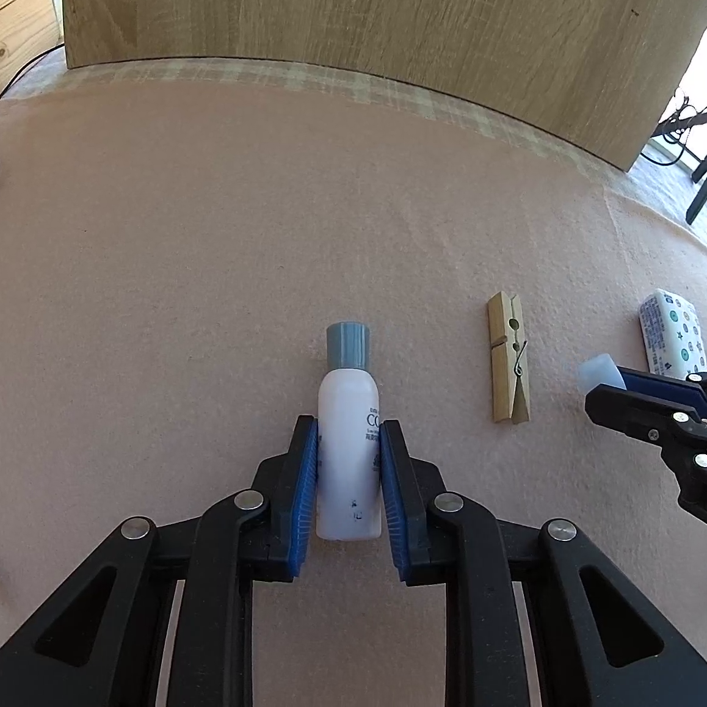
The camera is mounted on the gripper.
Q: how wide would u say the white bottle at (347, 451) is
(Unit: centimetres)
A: That'd be about 1.9 centimetres.
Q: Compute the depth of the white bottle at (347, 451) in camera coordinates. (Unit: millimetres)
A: It's about 108 millimetres away.
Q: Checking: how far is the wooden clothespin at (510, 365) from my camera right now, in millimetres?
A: Roughly 148 millimetres from the viewpoint.
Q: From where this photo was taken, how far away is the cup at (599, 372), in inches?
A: It's about 5.7 inches away.
